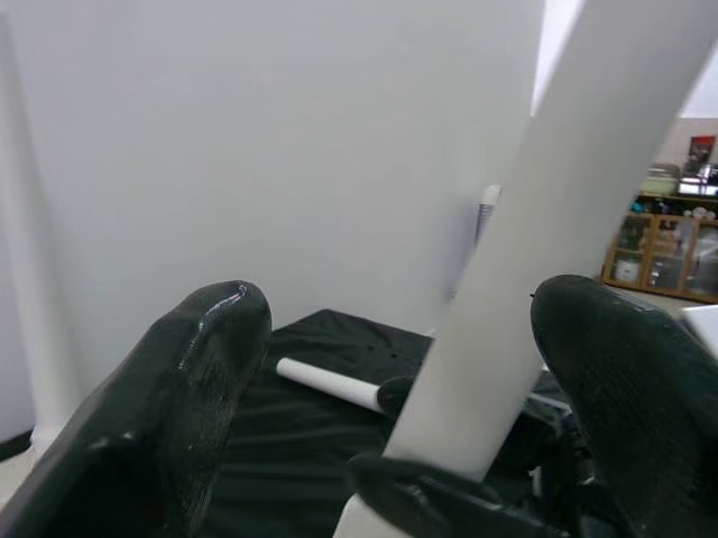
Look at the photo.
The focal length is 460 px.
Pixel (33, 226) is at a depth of 17.6 in.
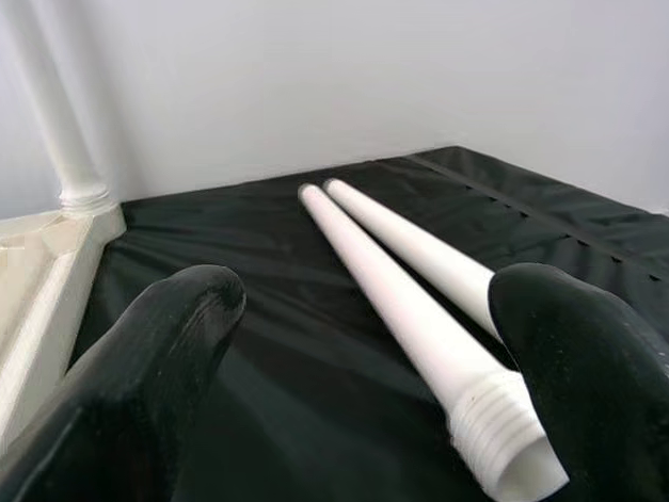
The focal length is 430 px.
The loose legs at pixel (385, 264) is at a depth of 13.3 in.
